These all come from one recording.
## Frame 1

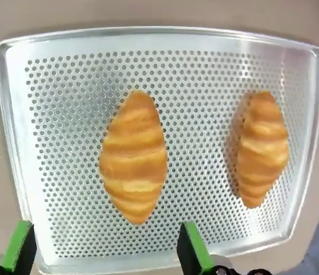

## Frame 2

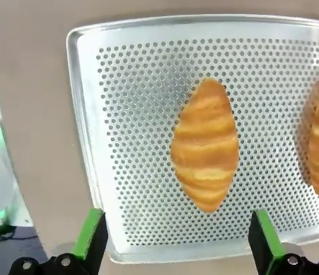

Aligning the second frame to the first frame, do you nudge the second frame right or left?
Left
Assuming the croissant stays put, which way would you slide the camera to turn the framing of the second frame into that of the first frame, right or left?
Right
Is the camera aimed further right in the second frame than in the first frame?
No
